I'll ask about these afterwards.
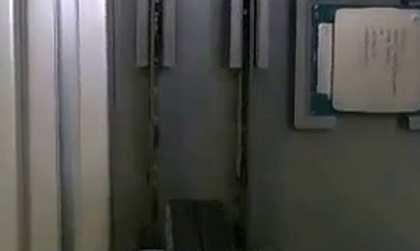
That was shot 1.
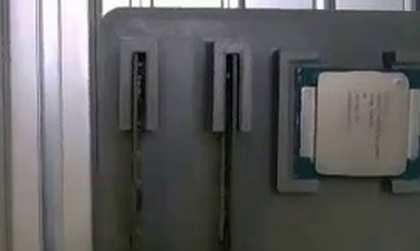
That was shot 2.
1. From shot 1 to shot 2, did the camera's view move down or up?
Up
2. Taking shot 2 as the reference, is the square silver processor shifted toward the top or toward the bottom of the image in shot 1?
Toward the top
